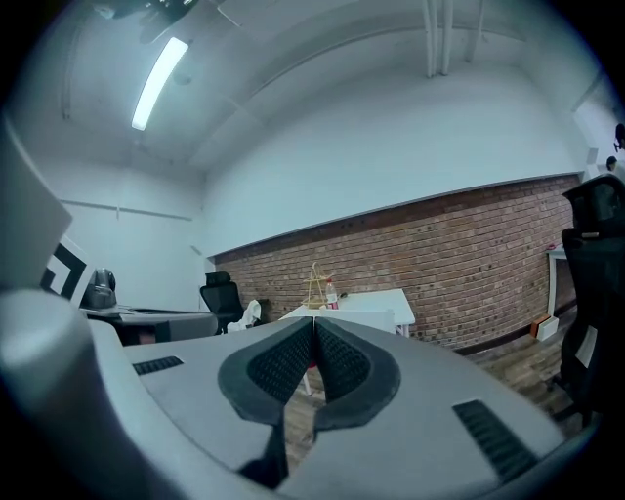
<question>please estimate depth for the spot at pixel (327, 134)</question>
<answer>about 1.27 m</answer>
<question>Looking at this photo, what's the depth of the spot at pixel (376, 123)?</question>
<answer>about 1.06 m</answer>
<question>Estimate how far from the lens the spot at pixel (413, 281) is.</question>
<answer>about 1.06 m</answer>
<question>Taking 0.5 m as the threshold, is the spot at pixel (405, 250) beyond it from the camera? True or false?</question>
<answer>true</answer>
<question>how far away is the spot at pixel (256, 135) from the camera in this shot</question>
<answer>about 1.75 m</answer>
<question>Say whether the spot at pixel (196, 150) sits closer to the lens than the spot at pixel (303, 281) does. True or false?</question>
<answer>false</answer>
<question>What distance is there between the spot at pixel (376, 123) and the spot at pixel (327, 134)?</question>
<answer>about 0.48 m</answer>
